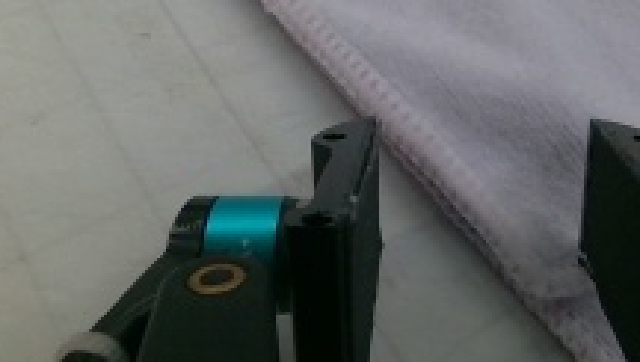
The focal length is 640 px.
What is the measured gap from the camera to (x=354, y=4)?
0.445 ft

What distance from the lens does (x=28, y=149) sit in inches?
4.46

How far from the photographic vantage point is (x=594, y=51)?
13.5 cm

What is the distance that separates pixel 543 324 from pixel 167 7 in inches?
3.66

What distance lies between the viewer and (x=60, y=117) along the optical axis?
0.383 feet

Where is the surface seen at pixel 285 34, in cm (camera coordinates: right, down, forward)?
(-0.6, -3.0, 13.0)

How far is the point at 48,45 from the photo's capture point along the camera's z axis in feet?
0.406

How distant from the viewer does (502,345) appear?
10.3 cm

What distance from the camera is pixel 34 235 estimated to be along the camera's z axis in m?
0.107

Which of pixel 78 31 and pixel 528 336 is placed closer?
pixel 528 336

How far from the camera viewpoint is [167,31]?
0.420 ft

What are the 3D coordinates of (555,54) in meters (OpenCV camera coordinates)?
(0.051, -0.027, 0.132)

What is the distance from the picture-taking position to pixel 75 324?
0.101 metres

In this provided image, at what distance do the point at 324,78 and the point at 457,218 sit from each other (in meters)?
0.038

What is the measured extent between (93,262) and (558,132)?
0.086m

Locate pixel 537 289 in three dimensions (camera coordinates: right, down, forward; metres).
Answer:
(0.037, 0.018, 0.105)

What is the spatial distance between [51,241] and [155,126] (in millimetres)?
25

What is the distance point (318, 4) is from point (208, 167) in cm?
4.4

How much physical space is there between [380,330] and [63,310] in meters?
0.047

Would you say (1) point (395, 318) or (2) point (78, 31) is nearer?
(1) point (395, 318)

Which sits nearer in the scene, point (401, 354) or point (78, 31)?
point (401, 354)
